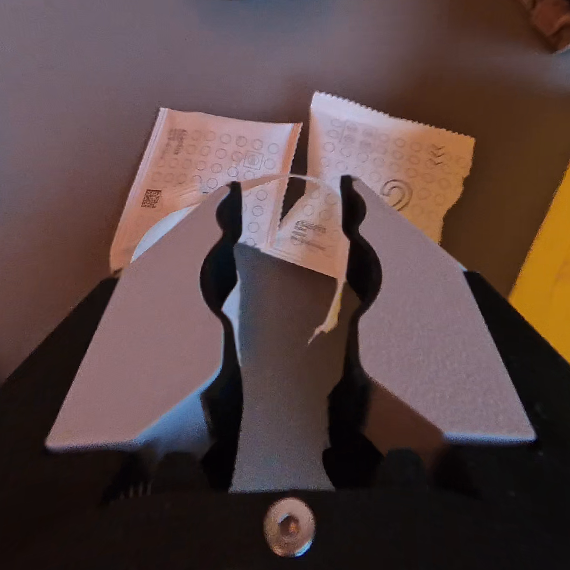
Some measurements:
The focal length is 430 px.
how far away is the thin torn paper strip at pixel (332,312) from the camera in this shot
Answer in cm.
23.3
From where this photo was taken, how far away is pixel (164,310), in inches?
3.5
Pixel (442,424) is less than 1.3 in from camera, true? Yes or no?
no
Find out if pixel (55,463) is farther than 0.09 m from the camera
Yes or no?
no
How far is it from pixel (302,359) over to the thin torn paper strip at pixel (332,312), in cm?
2.9
